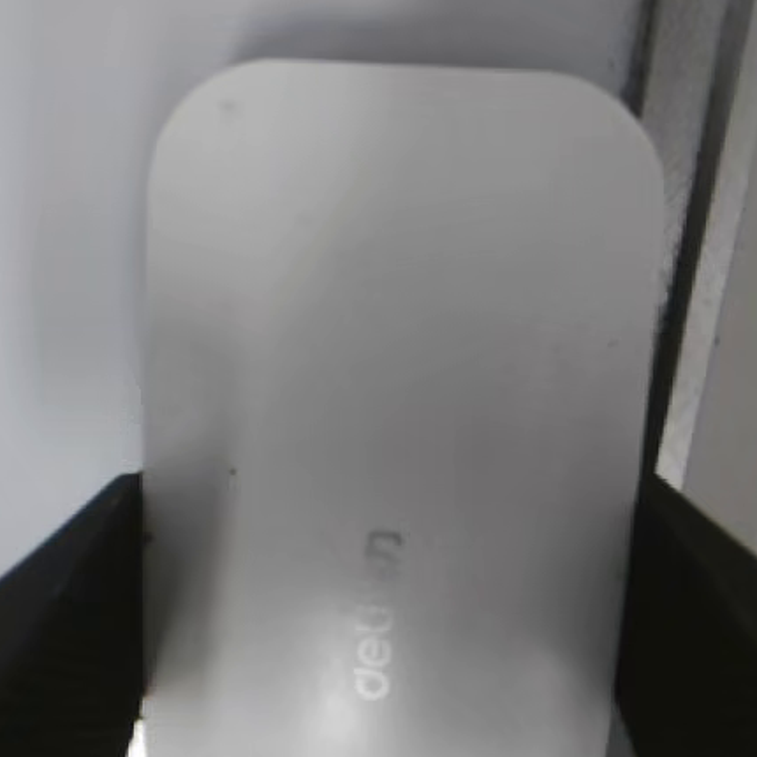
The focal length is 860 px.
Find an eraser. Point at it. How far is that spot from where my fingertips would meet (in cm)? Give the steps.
Where the fingertips would meet: pixel (377, 526), depth ~ 12.1 cm
Eraser: pixel (391, 428), depth ~ 10.2 cm
Ahead = object depth - fingertip depth = 10.2 - 12.1 = -1.9 cm
Right of the fingertips ~ 0.2 cm
Down from the fingertips ~ -1.5 cm
Straight-line distance = sqrt(ahead**2 + right**2 + down**2) = sqrt((-1.9)**2 + 0.2**2 + (-1.5)**2) = 2.4 cm
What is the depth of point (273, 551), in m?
0.10
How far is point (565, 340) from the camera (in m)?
0.10
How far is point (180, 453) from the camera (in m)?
0.10
